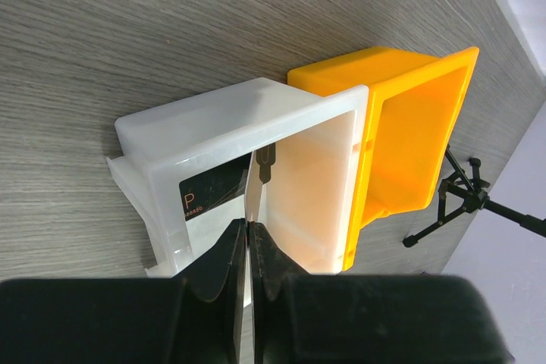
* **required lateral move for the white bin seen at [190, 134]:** left
